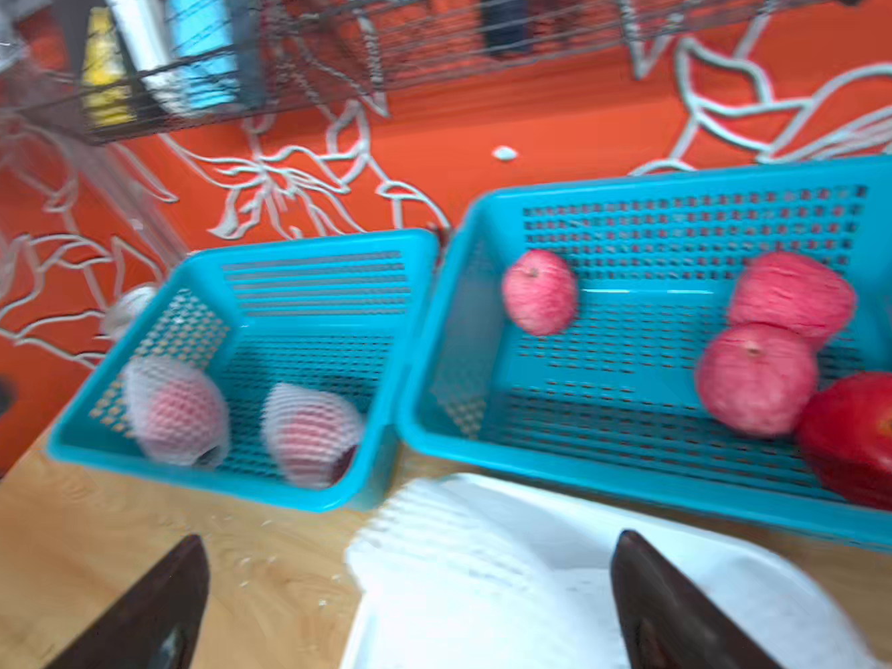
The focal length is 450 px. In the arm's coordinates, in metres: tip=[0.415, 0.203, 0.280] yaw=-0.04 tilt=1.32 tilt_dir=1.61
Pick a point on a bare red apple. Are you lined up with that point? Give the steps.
Bare red apple: at (540, 284)
Spot straight below the gripper: below the image
Error right in the image ≈ 0.058 m
Error up in the image ≈ 0.279 m
Image right, in the arm's axes = (cos(yaw), sin(yaw)) = (cos(-0.04), sin(-0.04)) = (0.999, -0.040)
Image up, in the arm's axes = (-sin(yaw), cos(yaw)) = (0.040, 0.999)
Move = error right × image right + error up × image up = 0.058 × (0.999, -0.040) + 0.279 × (0.040, 0.999) = (0.069, 0.276) m
New position = tip + move = (0.415, 0.203) + (0.069, 0.276) = (0.484, 0.479) m
Length of the move = √(0.069² + 0.276²) = 0.284 m
Lined up (within 0.02 m)? 0.284 ≥ 0.02, so no
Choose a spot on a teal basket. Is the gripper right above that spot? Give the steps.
Teal basket: at (580, 407)
Spot straight below the gripper: below the image
Error right in the image ≈ 0.067 m
Error up in the image ≈ 0.195 m
Image right, in the arm's axes = (cos(yaw), sin(yaw)) = (cos(-0.04), sin(-0.04)) = (0.999, -0.040)
Image up, in the arm's axes = (-sin(yaw), cos(yaw)) = (0.040, 0.999)
Move = error right × image right + error up × image up = 0.067 × (0.999, -0.040) + 0.195 × (0.040, 0.999) = (0.075, 0.192) m
New position = tip + move = (0.415, 0.203) + (0.075, 0.192) = (0.490, 0.395) m
Length of the move = √(0.075² + 0.192²) = 0.206 m
Lined up (within 0.02 m)? 0.206 ≥ 0.02, so no
